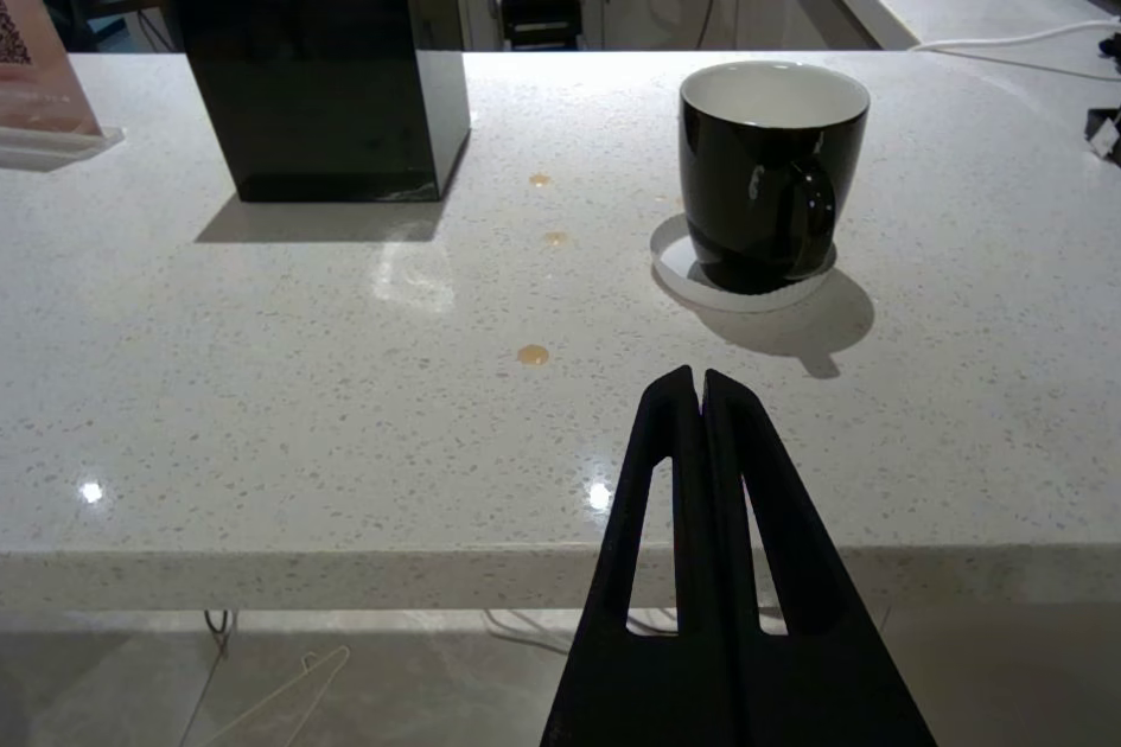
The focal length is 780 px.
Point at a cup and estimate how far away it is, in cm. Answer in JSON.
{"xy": [768, 179], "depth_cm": 35.1}
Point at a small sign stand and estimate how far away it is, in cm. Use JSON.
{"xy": [4, 71], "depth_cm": 53.6}
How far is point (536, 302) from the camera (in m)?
0.41
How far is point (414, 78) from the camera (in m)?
0.44
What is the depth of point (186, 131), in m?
0.59
